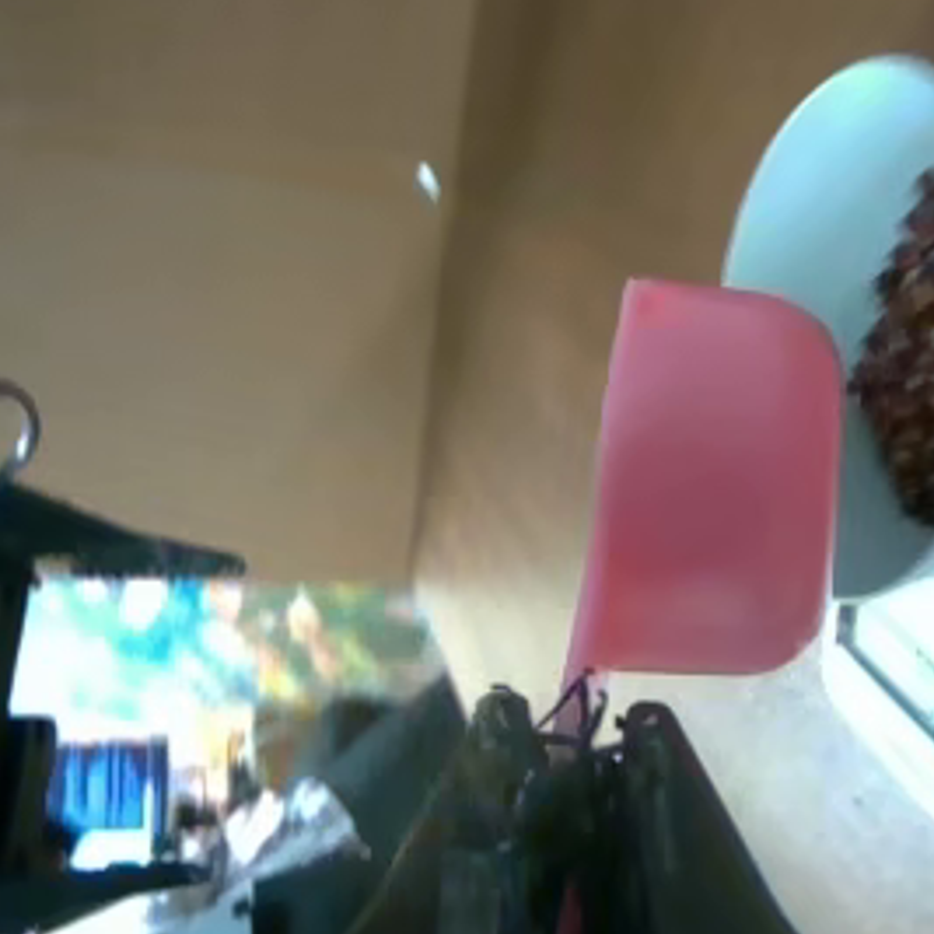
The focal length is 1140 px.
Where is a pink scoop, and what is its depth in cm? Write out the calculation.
Pixel: (722, 407)
Opposite edges: (690, 672), (744, 291)
Size in pixels = √((744 − 690)² + (672 − 291)²) = 385 px
Actual size ≈ 3.6 cm
Distance from the camera = focal length × actual size / size in pixels = 1140 × 3.6 / 385 = 10.7 cm
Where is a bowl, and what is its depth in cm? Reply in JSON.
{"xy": [883, 127], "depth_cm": 27.7}
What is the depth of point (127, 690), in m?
2.759
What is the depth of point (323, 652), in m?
2.894
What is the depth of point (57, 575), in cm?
39.1
